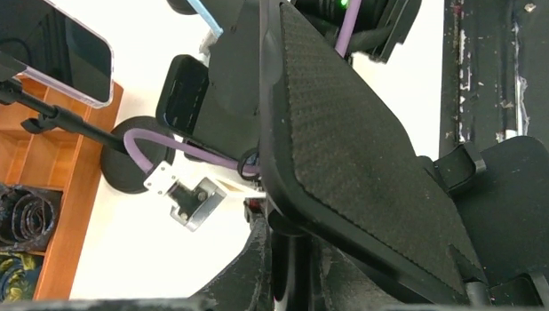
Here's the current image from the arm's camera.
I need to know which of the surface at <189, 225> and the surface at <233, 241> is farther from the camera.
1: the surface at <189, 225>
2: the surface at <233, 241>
2

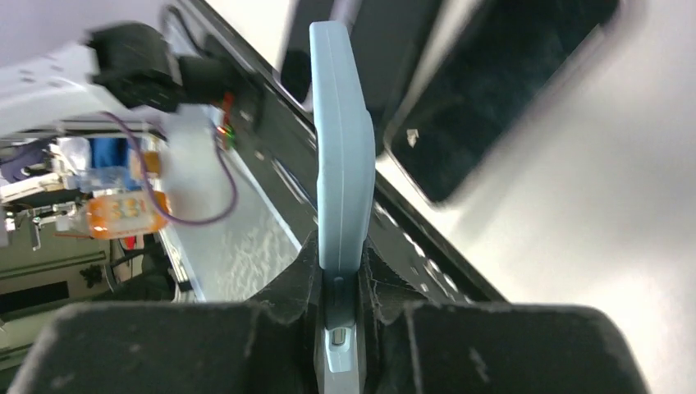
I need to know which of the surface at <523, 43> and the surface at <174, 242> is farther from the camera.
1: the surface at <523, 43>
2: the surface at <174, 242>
2

